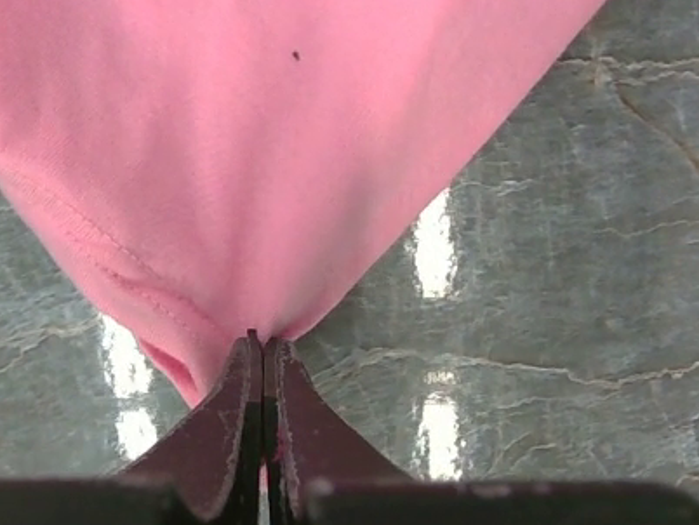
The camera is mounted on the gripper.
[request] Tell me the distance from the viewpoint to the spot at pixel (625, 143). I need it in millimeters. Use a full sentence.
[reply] The spot at pixel (625, 143) is at a depth of 159 mm.
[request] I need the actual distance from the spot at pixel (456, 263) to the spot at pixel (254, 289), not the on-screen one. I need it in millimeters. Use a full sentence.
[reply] distance from the spot at pixel (456, 263) to the spot at pixel (254, 289) is roughly 48 mm
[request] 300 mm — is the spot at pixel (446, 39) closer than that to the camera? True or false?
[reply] true
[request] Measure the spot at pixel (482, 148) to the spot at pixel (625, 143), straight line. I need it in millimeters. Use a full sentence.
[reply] The spot at pixel (625, 143) lies at a distance from the spot at pixel (482, 148) of about 32 mm.
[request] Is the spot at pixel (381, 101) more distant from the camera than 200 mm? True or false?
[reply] false
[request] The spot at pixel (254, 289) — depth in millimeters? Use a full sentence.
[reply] The camera is separated from the spot at pixel (254, 289) by 154 mm.
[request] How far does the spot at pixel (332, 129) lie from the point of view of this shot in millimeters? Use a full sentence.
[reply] From the look of it, the spot at pixel (332, 129) is 148 mm from the camera.
